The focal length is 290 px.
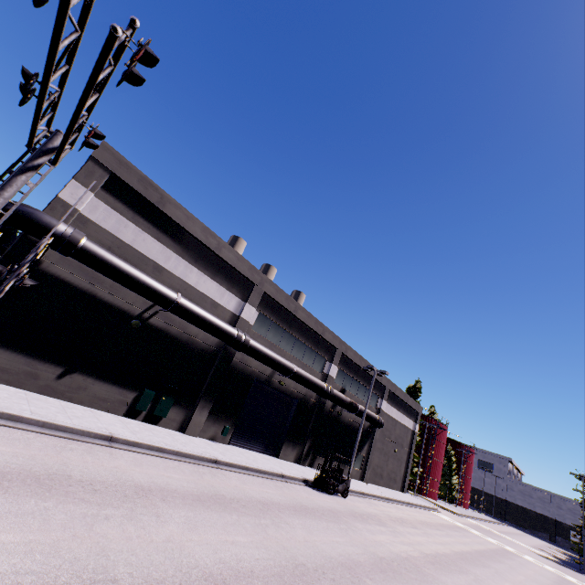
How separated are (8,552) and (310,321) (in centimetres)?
2071

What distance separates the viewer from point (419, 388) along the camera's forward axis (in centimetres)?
4959

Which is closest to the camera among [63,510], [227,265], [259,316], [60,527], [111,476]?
[60,527]

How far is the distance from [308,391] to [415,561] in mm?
13379

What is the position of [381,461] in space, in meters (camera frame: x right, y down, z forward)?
(10.07, 19.06, 33.06)

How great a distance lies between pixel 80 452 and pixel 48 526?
14.3ft

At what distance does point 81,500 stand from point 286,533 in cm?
600

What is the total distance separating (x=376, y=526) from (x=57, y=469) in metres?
14.7

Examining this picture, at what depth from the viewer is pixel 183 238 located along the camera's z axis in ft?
54.9

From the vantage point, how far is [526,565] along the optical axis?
2211 cm

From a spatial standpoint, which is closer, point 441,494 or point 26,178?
point 26,178

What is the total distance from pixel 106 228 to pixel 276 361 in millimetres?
12429

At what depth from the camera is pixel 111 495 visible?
6965 millimetres

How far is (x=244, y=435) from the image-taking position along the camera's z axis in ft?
65.5

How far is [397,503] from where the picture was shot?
86.2 feet

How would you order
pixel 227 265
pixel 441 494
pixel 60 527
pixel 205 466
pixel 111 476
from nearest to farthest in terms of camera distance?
pixel 60 527, pixel 111 476, pixel 205 466, pixel 227 265, pixel 441 494

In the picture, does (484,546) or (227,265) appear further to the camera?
(484,546)

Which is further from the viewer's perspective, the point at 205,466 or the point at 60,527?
the point at 205,466

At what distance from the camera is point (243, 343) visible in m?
17.8

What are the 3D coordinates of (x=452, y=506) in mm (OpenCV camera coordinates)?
(27794, 37351, 50969)

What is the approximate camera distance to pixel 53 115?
969 centimetres

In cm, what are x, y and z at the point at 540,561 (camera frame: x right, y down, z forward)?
(2339, 2537, 2756)

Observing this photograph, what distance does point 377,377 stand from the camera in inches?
1257
